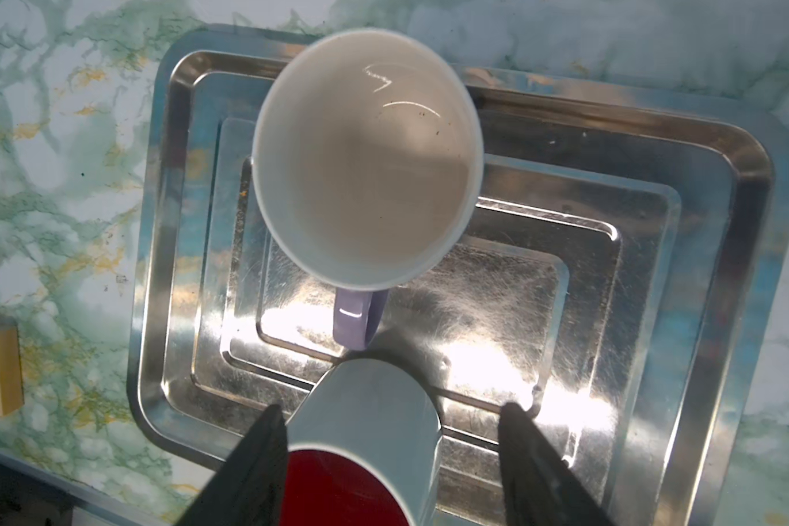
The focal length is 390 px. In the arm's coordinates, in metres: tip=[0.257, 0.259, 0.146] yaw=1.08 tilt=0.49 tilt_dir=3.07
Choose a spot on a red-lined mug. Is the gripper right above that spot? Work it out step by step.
Red-lined mug: at (370, 406)
Going straight down, the gripper lands at: (430, 295)
Offset right in the picture ≈ -0.023 m
Offset up in the picture ≈ -0.040 m
Picture right, in the arm's axes = (cos(yaw), sin(yaw)) = (cos(1.08), sin(1.08)) = (0.471, 0.882)
Picture up, in the arm's axes = (-sin(yaw), cos(yaw)) = (-0.882, 0.471)
Move = offset right × picture right + offset up × picture up = -0.023 × (0.471, 0.882) + (-0.040) × (-0.882, 0.471) = (0.024, -0.039) m
Target = tip + move = (0.257, 0.259) + (0.024, -0.039) = (0.281, 0.220) m
Distance to move = √(0.024² + (-0.039)²) = 0.046 m
Lined up (within 0.02 m)? 0.046 ≥ 0.02, so no
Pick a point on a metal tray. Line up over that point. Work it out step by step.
Metal tray: at (704, 166)
Going straight down, the gripper lands at: (430, 295)
Offset right in the picture ≈ 0.135 m
Offset up in the picture ≈ 0.069 m
Picture right, in the arm's axes = (cos(yaw), sin(yaw)) = (cos(1.08), sin(1.08)) = (0.471, 0.882)
Picture up, in the arm's axes = (-sin(yaw), cos(yaw)) = (-0.882, 0.471)
Move = offset right × picture right + offset up × picture up = 0.135 × (0.471, 0.882) + 0.069 × (-0.882, 0.471) = (0.003, 0.152) m
Target = tip + move = (0.257, 0.259) + (0.003, 0.152) = (0.260, 0.411) m
Distance to move = √(0.003² + 0.152²) = 0.152 m
Lined up to begin with (within 0.02 m)? 0.152 ≥ 0.02, so no
